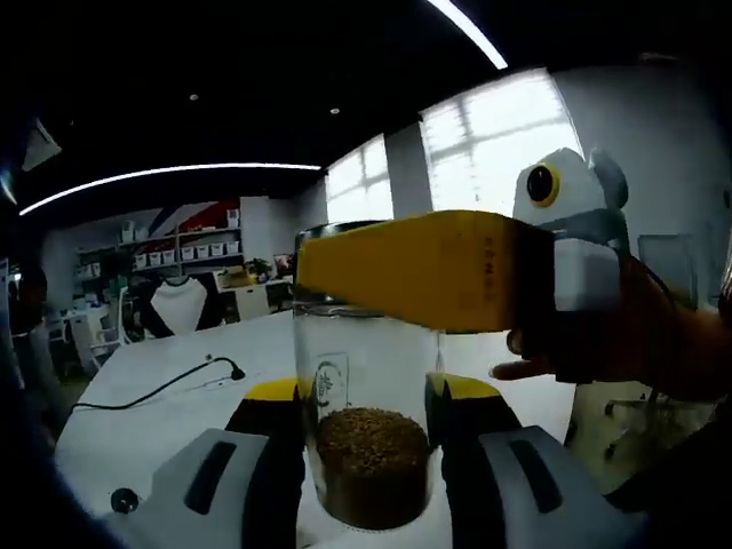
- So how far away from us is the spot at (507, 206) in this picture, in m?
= 1.992
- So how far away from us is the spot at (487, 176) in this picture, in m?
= 2.083
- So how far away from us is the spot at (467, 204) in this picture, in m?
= 2.325
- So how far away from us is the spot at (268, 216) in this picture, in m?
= 4.984
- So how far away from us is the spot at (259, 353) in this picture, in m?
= 0.628
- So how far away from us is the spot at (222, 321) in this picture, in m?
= 1.007
